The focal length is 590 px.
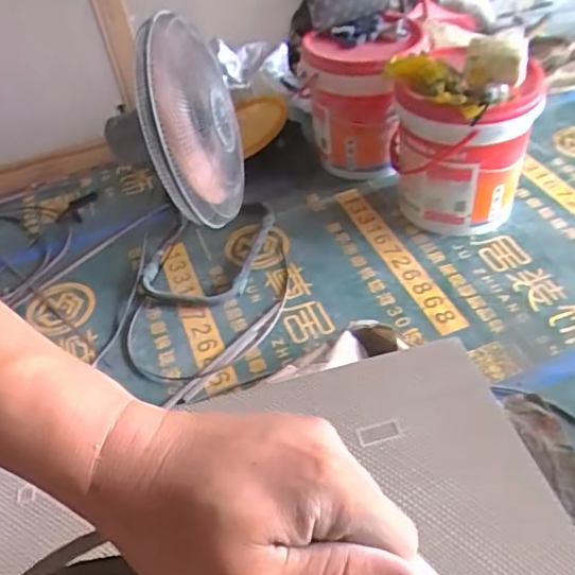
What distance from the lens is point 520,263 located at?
139.5cm

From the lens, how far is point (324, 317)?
1.31 metres

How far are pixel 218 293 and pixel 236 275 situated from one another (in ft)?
0.27

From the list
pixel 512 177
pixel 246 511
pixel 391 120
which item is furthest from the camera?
pixel 391 120

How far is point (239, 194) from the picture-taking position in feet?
4.28

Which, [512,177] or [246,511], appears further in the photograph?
[512,177]

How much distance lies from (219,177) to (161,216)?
1.248 feet

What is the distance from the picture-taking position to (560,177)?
1694 millimetres

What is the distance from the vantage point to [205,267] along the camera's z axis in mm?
1483

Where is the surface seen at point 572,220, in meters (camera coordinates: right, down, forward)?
(0.730, -0.173, 1.524)

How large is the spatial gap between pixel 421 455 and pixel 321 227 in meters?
0.98

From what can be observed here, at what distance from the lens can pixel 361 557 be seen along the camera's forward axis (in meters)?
0.21

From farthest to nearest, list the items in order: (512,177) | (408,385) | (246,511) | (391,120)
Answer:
(391,120)
(512,177)
(408,385)
(246,511)

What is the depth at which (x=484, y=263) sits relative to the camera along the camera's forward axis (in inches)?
55.79

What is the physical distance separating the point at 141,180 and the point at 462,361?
1.21 m

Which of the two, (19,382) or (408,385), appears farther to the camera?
(408,385)

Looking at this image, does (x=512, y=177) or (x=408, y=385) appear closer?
(x=408, y=385)

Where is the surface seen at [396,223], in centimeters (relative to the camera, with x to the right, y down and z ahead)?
(28.6, -16.9, 156.2)

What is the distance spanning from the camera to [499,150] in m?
1.35

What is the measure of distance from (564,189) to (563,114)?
0.59 m

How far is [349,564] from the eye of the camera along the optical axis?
20.7 cm

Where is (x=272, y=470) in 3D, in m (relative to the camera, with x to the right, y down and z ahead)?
(-0.005, 0.065, 0.211)

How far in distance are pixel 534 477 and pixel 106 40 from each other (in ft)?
4.68
